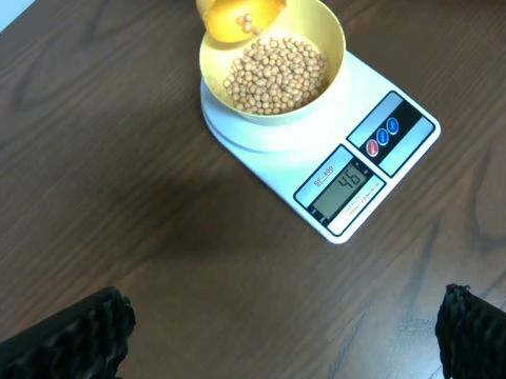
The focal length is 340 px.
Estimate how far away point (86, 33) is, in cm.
40.6
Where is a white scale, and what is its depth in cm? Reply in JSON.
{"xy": [332, 159], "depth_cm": 31.3}
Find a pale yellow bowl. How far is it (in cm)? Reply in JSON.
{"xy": [307, 20], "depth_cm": 30.4}
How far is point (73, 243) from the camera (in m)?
0.338
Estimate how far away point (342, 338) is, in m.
0.293
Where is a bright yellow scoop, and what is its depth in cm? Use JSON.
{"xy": [225, 16], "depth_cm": 24.1}
